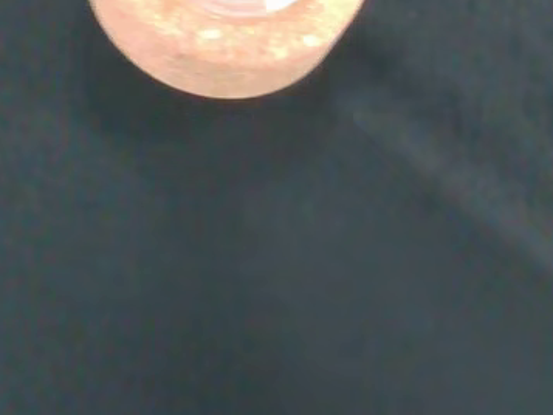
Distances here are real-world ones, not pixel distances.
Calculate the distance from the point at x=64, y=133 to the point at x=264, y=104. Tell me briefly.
About 2.3 inches.
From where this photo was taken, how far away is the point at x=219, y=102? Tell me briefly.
Maybe 11.1 inches.
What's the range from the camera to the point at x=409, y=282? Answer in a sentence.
It's roughly 11.1 inches from the lens.
